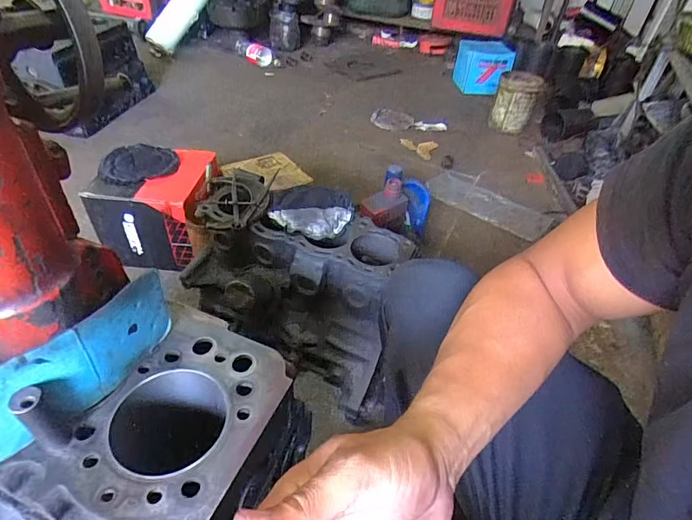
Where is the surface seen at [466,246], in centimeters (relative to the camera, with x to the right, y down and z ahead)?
(34.2, -3.9, 122.8)

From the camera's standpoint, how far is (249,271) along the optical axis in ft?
2.74

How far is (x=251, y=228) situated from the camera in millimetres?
778

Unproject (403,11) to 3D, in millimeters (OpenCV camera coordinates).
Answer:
(314, -1355, 2357)

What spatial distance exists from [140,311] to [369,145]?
1.32 meters

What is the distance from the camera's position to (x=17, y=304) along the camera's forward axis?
0.30m

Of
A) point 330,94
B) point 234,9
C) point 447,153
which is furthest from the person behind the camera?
point 234,9

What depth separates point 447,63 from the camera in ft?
7.07

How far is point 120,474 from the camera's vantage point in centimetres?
35.4

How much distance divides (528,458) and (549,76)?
6.129 ft

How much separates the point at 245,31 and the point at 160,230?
1.77m

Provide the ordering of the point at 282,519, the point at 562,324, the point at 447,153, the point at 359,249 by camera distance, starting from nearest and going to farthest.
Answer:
the point at 282,519 < the point at 562,324 < the point at 359,249 < the point at 447,153

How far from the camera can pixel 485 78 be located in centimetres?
190.2

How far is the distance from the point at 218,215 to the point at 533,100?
1400mm

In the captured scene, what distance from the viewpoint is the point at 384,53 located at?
2293mm

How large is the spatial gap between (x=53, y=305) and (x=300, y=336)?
547 mm

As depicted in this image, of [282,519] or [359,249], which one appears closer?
[282,519]

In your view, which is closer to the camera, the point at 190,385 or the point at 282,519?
the point at 282,519

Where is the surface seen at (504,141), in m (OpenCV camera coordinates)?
(0.617, -0.459, 1.683)

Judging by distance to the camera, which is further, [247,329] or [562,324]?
[247,329]

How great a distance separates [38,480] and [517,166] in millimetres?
1569

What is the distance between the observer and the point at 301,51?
227.4cm

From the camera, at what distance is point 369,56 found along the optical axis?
2.21m
